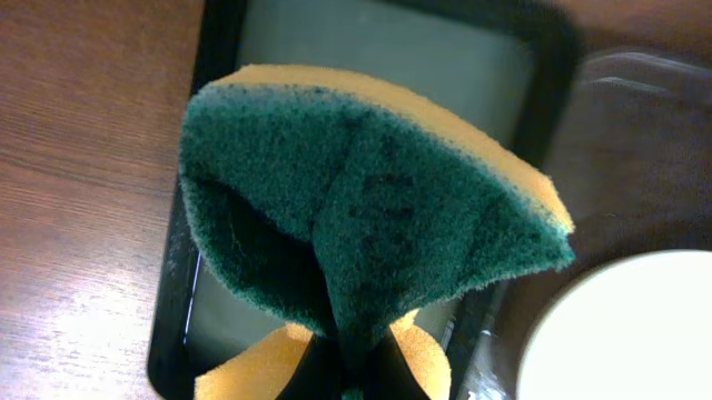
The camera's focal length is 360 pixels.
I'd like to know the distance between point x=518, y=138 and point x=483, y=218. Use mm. 170
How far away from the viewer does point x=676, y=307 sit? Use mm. 236
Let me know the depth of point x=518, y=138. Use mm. 214
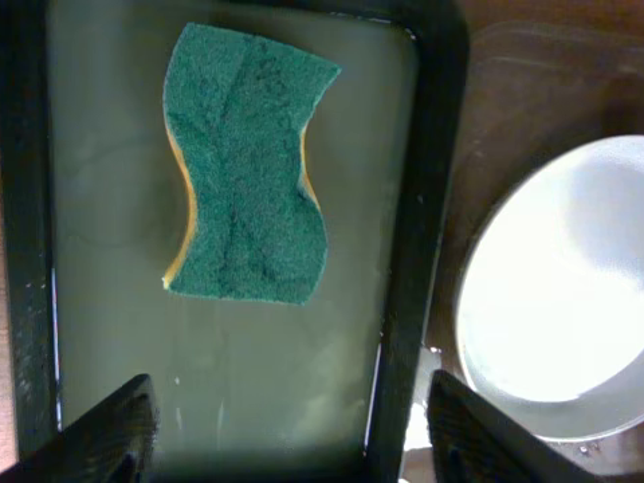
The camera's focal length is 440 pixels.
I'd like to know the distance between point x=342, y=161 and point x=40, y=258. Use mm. 153
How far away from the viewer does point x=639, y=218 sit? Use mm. 283
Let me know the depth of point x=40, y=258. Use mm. 191
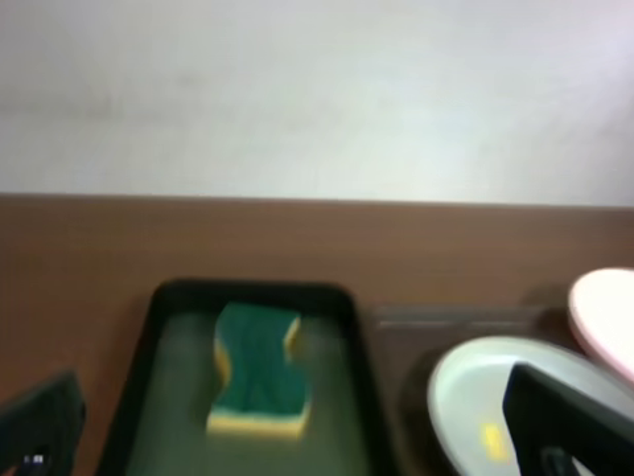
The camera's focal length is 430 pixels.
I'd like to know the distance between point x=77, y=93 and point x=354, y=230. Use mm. 412
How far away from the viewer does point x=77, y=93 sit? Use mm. 541
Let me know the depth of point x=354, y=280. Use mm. 504
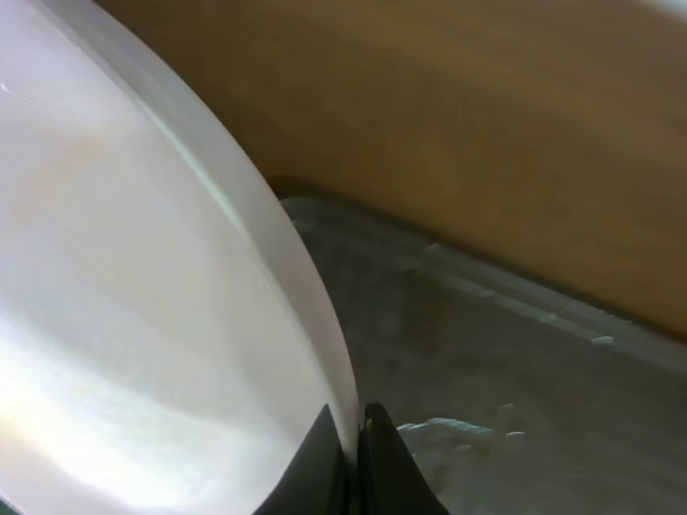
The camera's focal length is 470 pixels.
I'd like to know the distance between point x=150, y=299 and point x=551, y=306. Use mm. 265
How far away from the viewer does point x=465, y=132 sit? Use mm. 333
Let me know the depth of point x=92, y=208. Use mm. 123
